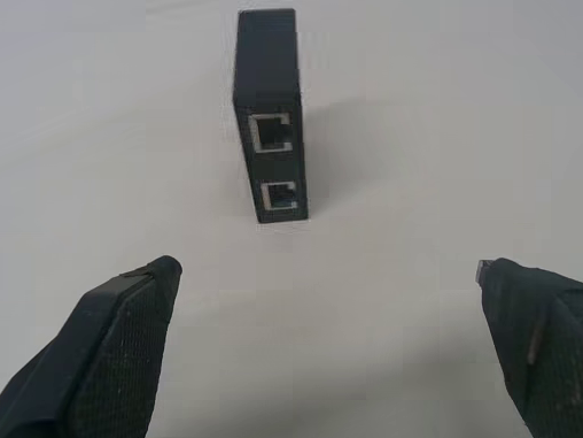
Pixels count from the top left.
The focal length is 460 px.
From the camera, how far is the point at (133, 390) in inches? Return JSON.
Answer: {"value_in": 2.9}
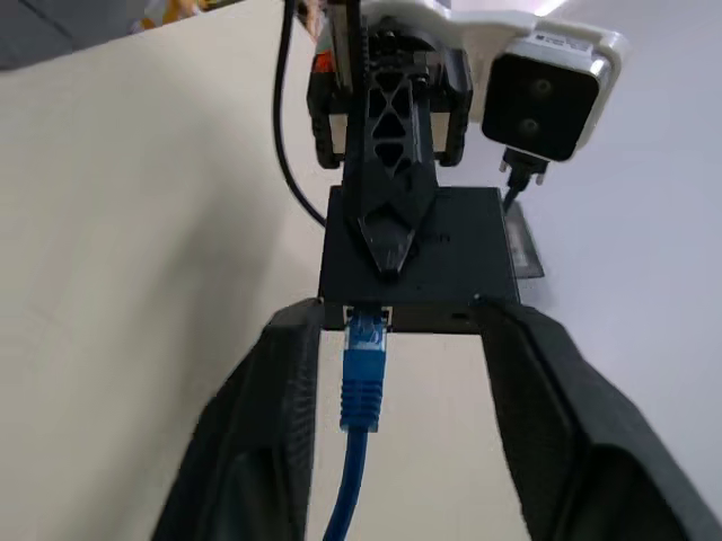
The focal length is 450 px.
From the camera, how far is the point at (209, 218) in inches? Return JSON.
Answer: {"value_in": 10.9}
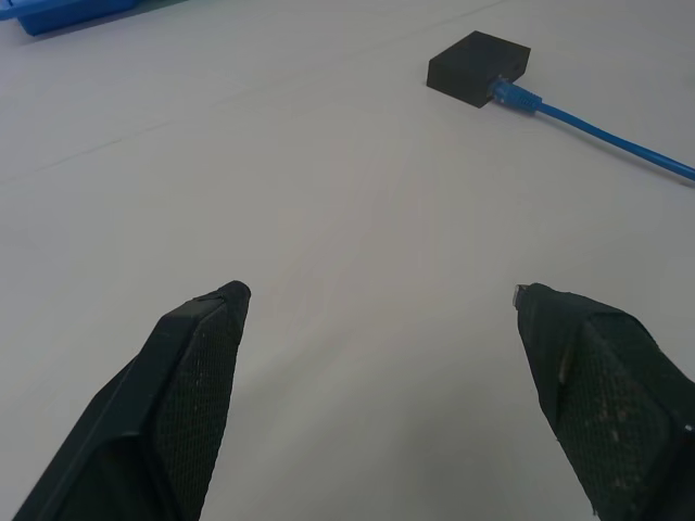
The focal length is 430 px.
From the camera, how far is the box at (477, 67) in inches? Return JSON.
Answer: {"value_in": 10.4}
